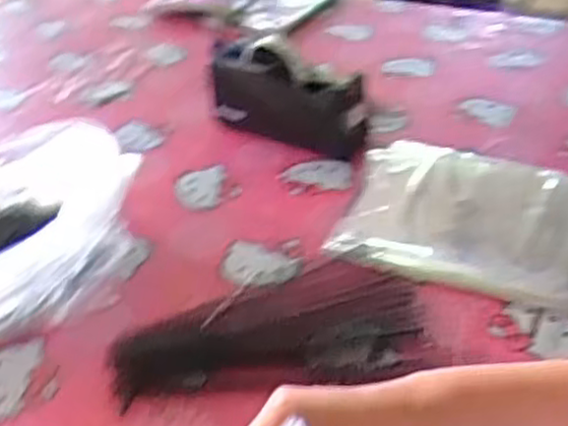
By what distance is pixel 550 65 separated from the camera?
1.074 m

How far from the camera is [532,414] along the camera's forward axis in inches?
16.92

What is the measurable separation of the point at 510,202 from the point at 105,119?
1.970 feet

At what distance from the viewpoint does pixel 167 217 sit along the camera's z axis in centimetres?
80.6

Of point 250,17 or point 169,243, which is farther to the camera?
point 250,17

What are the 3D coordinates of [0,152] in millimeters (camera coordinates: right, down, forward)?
(-303, -64, 781)

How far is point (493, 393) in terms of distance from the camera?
0.433 meters

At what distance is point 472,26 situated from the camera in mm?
1198

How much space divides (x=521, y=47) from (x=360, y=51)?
0.246 m

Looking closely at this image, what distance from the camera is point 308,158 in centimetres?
89.0

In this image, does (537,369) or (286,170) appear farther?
(286,170)

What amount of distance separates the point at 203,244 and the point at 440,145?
1.070 ft

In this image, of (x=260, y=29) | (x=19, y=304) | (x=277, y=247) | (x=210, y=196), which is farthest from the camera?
(x=260, y=29)

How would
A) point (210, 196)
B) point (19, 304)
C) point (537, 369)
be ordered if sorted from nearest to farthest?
1. point (537, 369)
2. point (19, 304)
3. point (210, 196)

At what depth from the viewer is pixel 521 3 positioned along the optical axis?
92.48 inches

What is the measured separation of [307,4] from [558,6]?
4.937 ft

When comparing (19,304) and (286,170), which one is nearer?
(19,304)

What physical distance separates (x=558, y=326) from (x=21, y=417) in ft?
1.539

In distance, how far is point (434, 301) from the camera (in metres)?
0.687

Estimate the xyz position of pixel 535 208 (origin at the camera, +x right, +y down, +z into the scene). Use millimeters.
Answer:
(268, -5, 797)

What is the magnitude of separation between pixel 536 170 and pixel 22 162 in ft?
1.906

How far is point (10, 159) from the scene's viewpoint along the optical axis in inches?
32.31

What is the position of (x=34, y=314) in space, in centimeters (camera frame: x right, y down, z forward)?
(-22.4, 9.1, 66.1)
